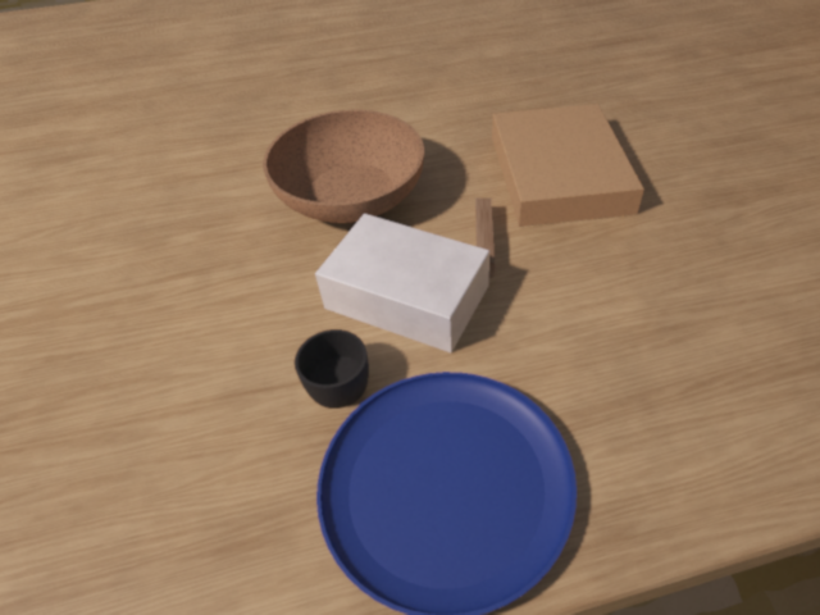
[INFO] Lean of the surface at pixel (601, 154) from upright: 90°
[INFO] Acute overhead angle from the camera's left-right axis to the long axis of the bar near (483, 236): 87°
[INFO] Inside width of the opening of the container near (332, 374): 4.4 centimeters
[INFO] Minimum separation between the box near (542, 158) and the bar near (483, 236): 2.1 centimeters
